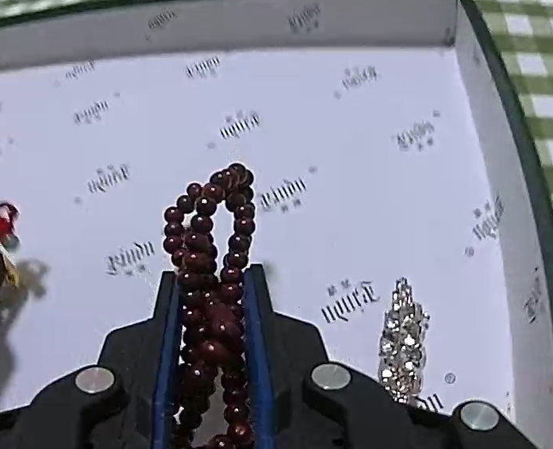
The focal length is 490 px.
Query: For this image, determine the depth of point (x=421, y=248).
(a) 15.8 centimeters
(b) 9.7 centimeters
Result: a
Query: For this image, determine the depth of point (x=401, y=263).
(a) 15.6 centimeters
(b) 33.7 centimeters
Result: a
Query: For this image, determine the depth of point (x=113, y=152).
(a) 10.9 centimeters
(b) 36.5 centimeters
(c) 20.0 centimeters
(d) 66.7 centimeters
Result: c
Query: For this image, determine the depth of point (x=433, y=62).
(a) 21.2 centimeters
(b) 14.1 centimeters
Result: a
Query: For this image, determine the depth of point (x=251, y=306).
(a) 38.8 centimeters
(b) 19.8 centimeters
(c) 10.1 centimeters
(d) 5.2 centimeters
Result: c
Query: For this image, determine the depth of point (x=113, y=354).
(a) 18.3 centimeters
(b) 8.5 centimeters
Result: b
